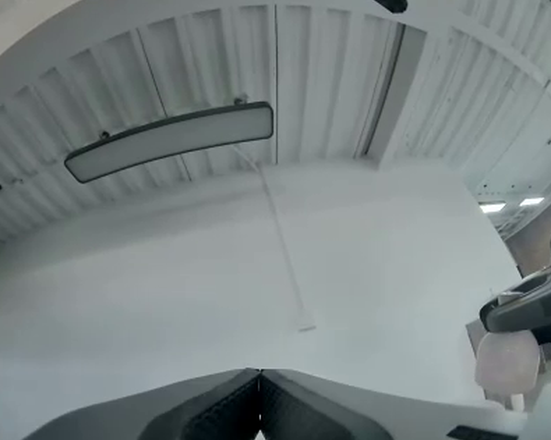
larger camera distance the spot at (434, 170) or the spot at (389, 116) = the spot at (434, 170)
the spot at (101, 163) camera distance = 0.98 metres
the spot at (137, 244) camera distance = 1.30 metres
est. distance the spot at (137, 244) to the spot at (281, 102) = 1.38 metres
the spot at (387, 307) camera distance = 1.06 metres
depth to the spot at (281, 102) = 1.38 metres
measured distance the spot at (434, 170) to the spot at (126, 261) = 2.77 metres
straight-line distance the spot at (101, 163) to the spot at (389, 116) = 1.93 metres
